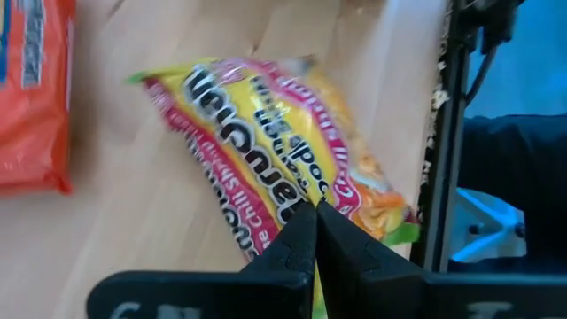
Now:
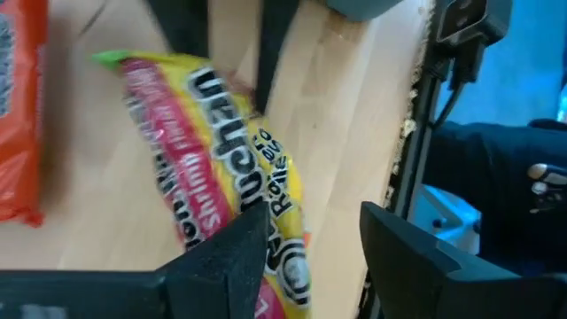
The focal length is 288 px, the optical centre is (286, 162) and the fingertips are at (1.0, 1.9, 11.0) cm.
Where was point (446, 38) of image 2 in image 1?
[472, 3]
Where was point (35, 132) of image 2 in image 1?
[66, 101]
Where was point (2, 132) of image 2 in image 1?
[34, 99]
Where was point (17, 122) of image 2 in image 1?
[47, 90]
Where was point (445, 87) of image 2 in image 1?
[475, 55]
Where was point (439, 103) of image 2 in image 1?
[470, 74]
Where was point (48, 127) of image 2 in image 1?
[75, 101]
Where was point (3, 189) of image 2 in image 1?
[36, 153]
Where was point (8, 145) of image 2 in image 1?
[39, 111]
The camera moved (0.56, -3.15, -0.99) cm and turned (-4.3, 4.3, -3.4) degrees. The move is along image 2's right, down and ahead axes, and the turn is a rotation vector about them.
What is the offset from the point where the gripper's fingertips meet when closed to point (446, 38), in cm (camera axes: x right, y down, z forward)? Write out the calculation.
Match in image 1: (472, 3)
Lens distortion: small
Corrected for the turn = (472, 3) rotated by (4.3, -4.3, 3.4) degrees = (459, -7)
Parallax in y = -7 - 38 = -45 px
Pixels from centre = -7 - 162 = -169 px
Depth = (focal length · move down - pixels from centre · move ahead) / parallax = (288 · (-3.15) - (-169) · (-0.99)) / (-45) = (-907.2 - 167.31) / (-45) = -1074.51 / (-45) = 23.9 cm
Right of the camera ≈ 13.6 cm
Down from the camera ≈ -10.4 cm
From the fingertips = (right, down, depth) - fingertips = (13.6, -10.4, 23.9) - (1.0, 1.9, 11.0) = (12.6, -12.3, 12.9) cm
Would the fingertips close on that exact spot? no
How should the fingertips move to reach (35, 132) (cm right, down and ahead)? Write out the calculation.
Match in image 1: (66, 101)
Lens distortion: small
Corrected for the turn = (66, 101) rotated by (4.3, -4.3, 3.4) degrees = (29, 58)
Parallax in y = 58 - 132 = -74 px
Pixels from centre = 58 - 162 = -104 px
Depth = (focal length · move down - pixels from centre · move ahead) / parallax = (288 · (-3.15) - (-104) · (-0.99)) / (-74) = (-907.2 - 102.96) / (-74) = -1010.16 / (-74) = 13.7 cm
Right of the camera = (x - centre x) · depth / focal length = (35 - 286) · 13.7 / 288 = -11.9 cm
Down from the camera = (y - centre y) · depth / focal length = (132 - 162) · 13.7 / 288 = -1.4 cm
From the fingertips = (right, down, depth) - fingertips = (-11.9, -1.4, 13.7) - (1.0, 1.9, 11.0) = (-12.9, -3.3, 2.7) cm
Would the fingertips close on that exact spot? no
